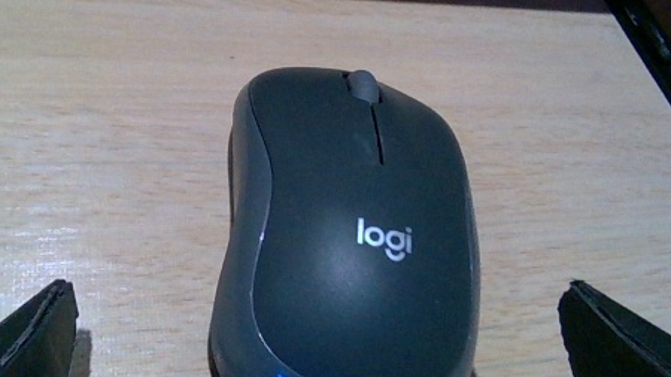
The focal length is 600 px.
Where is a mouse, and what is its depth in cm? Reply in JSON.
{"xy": [346, 255], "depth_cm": 10.9}
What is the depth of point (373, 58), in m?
0.19
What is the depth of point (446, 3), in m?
0.21
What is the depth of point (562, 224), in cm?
16.7
